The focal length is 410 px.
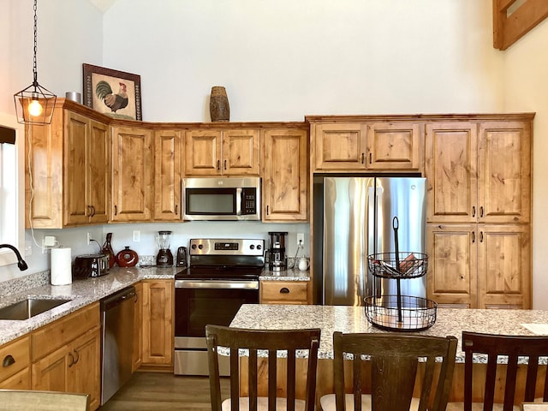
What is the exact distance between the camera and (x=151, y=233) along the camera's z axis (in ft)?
13.9

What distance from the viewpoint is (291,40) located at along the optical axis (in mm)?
4172

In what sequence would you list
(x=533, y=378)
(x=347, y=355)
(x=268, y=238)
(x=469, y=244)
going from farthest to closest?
(x=268, y=238) > (x=469, y=244) > (x=347, y=355) > (x=533, y=378)

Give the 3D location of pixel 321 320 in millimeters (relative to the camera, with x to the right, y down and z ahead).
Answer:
(241, 585, 2094)

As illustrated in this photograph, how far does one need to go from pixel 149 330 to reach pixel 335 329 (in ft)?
7.24

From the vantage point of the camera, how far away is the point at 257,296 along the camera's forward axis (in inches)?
140

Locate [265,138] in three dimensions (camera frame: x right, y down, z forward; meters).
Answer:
(-0.08, -0.62, 3.81)

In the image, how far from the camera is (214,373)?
1479 mm

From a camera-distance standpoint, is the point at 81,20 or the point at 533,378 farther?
the point at 81,20

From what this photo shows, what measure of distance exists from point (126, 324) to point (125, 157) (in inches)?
58.1

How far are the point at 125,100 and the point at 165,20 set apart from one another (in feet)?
3.13

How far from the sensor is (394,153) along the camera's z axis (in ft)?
11.5

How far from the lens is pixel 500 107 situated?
3.98 m

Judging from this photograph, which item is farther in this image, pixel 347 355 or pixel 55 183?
pixel 55 183

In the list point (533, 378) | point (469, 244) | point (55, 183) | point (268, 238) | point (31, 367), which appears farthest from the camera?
point (268, 238)

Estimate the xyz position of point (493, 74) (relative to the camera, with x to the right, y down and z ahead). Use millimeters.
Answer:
(2129, -1274, 3994)

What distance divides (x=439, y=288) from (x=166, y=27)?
12.0 ft

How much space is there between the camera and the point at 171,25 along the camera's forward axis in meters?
4.25

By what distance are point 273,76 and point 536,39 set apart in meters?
2.29

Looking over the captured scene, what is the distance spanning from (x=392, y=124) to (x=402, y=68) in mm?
917

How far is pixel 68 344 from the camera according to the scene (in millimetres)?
2492

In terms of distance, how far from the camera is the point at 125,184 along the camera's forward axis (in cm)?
375

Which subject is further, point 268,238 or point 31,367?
point 268,238
